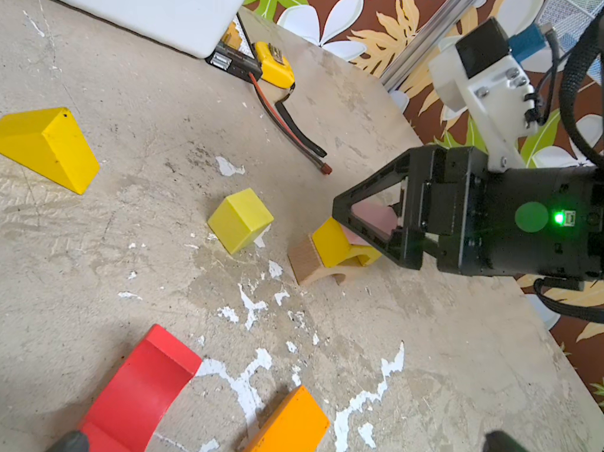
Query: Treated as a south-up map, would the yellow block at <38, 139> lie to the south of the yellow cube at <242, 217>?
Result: yes
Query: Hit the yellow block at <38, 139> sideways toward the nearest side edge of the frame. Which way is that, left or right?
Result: left
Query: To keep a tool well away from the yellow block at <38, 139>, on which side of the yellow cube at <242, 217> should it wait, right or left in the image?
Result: right
